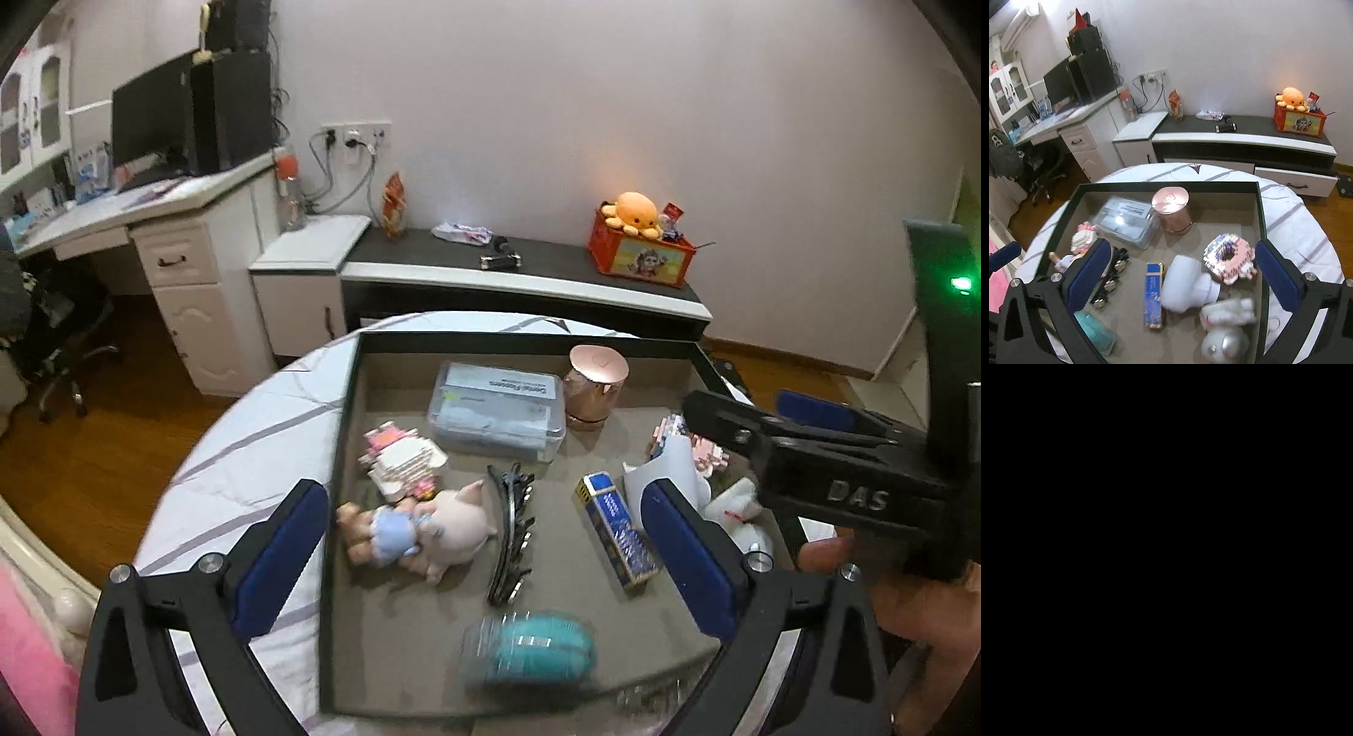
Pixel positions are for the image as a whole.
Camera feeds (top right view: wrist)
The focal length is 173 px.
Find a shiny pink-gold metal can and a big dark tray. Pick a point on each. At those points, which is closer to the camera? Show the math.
Shiny pink-gold metal can: at (1171, 214), depth ≈ 19.6 cm
Big dark tray: at (1168, 186), depth ≈ 22.8 cm
Compare the depths: 19.6 < 22.8
Answer: shiny pink-gold metal can
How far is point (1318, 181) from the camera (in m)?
0.819
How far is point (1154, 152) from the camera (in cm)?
111.0
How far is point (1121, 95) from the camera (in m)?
1.080
